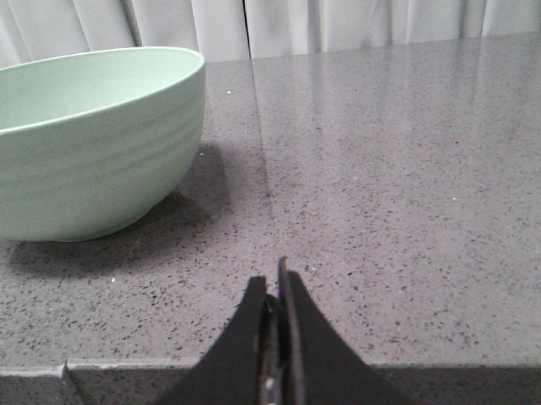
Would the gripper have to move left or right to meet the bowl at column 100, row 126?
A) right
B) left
B
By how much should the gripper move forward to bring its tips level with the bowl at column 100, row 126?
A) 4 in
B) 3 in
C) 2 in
A
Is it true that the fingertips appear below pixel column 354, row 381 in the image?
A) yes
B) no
B
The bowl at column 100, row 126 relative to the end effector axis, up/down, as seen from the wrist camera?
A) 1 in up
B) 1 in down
A
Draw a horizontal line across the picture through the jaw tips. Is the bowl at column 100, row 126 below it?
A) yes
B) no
B
